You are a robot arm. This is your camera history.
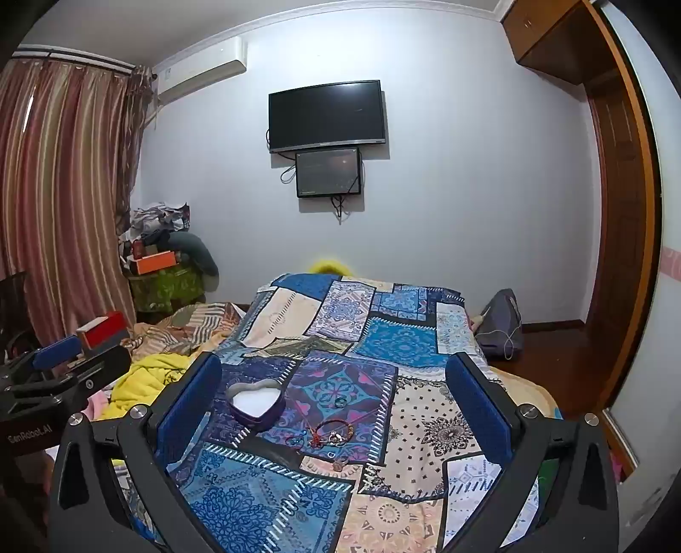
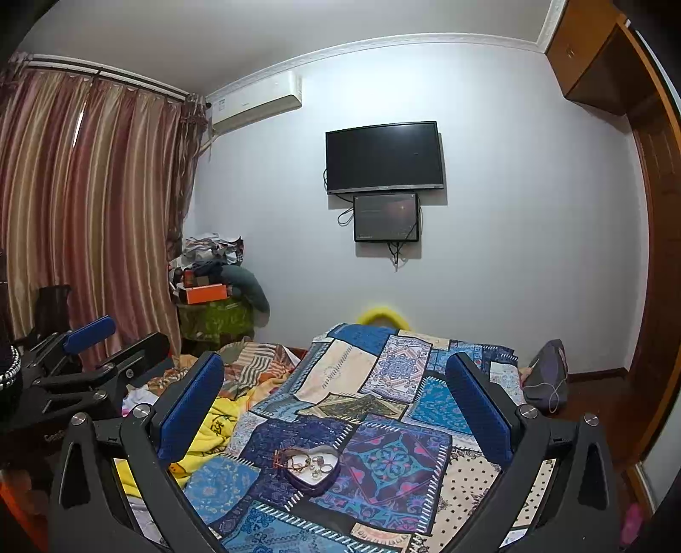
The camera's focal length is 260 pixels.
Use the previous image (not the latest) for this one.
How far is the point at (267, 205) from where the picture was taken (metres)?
1.68 m
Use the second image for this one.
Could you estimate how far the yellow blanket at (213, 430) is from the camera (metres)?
0.55 m
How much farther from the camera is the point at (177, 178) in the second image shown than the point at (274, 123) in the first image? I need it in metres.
0.41 m
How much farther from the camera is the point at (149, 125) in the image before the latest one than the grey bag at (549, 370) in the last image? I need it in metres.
0.55 m
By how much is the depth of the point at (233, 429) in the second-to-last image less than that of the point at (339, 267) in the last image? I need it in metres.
1.38 m
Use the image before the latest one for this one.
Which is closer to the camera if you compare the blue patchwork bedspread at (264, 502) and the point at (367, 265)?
the blue patchwork bedspread at (264, 502)
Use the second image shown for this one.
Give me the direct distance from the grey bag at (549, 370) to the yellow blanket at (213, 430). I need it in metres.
1.70 m
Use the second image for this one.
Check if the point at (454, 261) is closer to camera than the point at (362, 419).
nope
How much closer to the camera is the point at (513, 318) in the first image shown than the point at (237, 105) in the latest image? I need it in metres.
0.36 m
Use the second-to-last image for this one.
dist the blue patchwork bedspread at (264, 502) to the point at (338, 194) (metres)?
1.51 m
